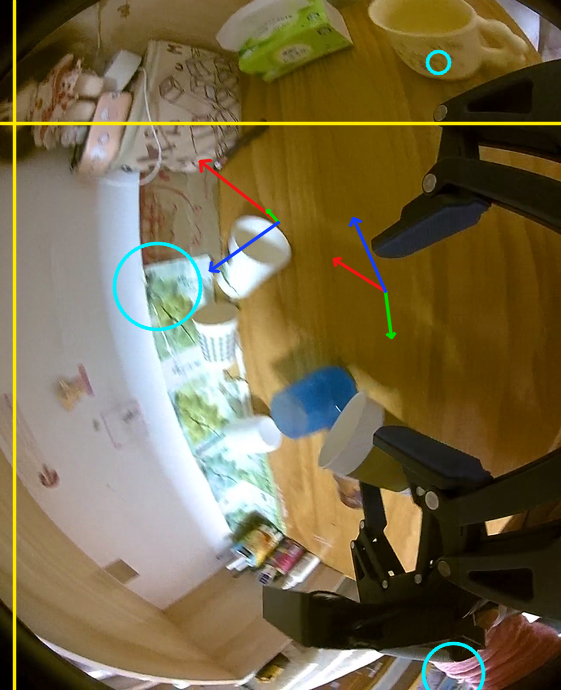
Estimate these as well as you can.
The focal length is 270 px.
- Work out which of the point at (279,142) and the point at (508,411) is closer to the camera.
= point at (508,411)
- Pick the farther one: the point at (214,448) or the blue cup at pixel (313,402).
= point at (214,448)
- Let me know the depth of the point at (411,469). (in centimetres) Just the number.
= 8.3
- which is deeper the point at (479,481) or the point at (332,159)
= point at (332,159)
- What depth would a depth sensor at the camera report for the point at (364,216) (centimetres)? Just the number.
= 24.3
